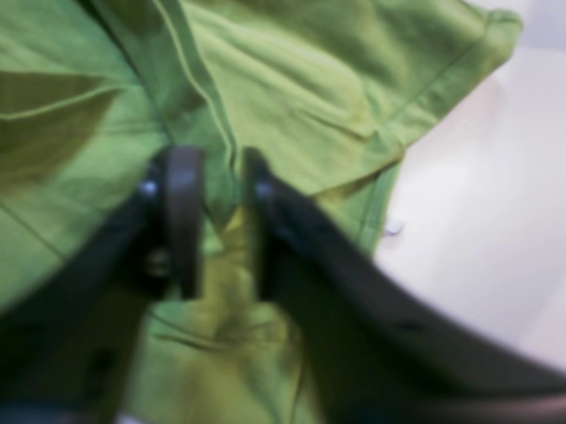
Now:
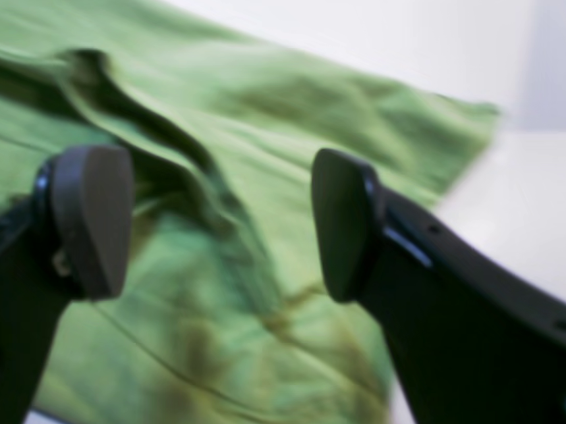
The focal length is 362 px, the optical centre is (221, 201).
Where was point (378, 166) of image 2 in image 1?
[369, 79]
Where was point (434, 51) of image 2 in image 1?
out of view
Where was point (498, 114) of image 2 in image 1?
[517, 22]
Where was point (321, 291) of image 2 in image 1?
hidden
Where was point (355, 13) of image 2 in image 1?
out of view
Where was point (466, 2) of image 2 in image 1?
out of view
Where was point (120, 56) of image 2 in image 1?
out of view
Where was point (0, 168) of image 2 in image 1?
out of view
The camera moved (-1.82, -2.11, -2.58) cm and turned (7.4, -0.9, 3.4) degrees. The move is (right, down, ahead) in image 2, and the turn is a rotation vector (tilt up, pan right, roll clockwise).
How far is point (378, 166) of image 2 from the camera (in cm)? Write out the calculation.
Same point in image 1: (369, 79)
Lens distortion: small
With the camera's turn undone = (369, 79) rotated by (-7.4, 0.9, -3.4) degrees = (364, 120)
Shift in y = 120 - 166 = -46 px
Pixels from centre = 120 - 201 = -81 px
Depth = (focal length * move down - pixels from centre * move ahead) / shift = (362 * (-2.11) - (-81) * (-2.58)) / (-46) = (-763.82 - 208.98) / (-46) = -972.8 / (-46) = 21.1 cm
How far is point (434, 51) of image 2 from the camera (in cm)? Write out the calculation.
Same point in image 1: out of view, so can't triangulate
Depth ~ 23.7 cm
